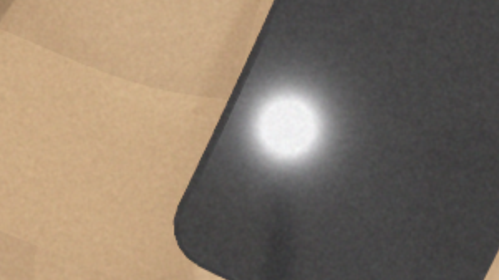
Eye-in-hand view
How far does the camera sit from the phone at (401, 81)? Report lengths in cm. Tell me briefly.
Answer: From the viewpoint of this photo, the phone at (401, 81) is 10.9cm away.
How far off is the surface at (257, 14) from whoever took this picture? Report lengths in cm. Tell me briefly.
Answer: The surface at (257, 14) is at a depth of 11.8cm.
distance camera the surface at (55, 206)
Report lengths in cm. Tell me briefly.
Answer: The distance from the camera to the surface at (55, 206) is 12.0cm.
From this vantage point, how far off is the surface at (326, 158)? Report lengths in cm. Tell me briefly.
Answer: The distance from the camera to the surface at (326, 158) is 10.9cm.
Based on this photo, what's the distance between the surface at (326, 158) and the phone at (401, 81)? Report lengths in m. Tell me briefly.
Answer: The actual distance between the surface at (326, 158) and the phone at (401, 81) is close to 0.024m.
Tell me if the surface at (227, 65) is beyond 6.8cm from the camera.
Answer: yes
